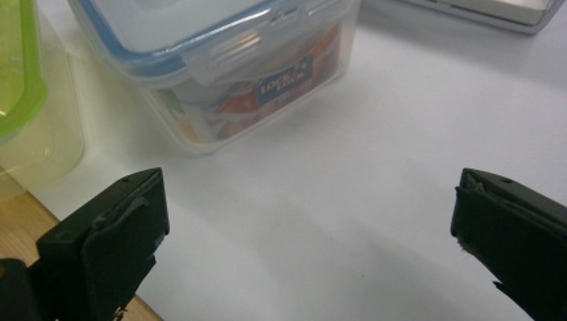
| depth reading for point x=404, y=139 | 15.5 cm |
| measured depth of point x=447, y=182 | 14.0 cm |
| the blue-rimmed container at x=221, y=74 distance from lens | 11.3 cm |
